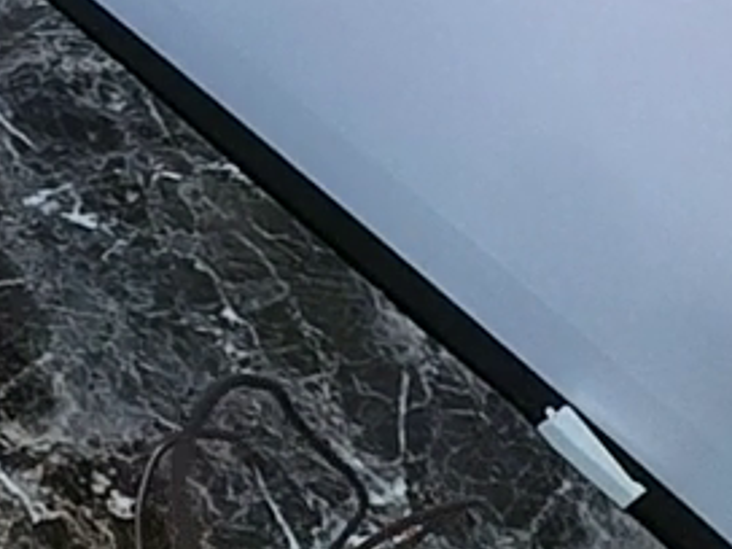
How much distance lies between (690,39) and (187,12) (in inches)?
12.41

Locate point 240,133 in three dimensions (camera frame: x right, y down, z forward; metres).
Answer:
(-0.074, -0.084, 0.540)

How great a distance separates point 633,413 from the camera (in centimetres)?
44.5

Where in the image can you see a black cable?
(141, 547)

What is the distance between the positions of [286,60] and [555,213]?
0.563ft

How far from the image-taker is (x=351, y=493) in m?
0.407

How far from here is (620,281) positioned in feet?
1.330

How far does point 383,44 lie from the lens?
428mm

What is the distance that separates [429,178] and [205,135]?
0.492 ft

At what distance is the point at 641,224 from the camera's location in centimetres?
38.0

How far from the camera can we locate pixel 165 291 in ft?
1.474

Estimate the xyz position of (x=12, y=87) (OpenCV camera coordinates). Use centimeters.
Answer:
(-20.8, -11.0, 50.8)

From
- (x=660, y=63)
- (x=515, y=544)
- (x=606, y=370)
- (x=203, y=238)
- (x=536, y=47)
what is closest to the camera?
(x=660, y=63)

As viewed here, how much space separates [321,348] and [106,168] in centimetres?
15.7

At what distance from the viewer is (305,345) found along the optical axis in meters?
0.446

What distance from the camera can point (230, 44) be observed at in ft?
1.676

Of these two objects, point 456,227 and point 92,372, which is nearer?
point 92,372
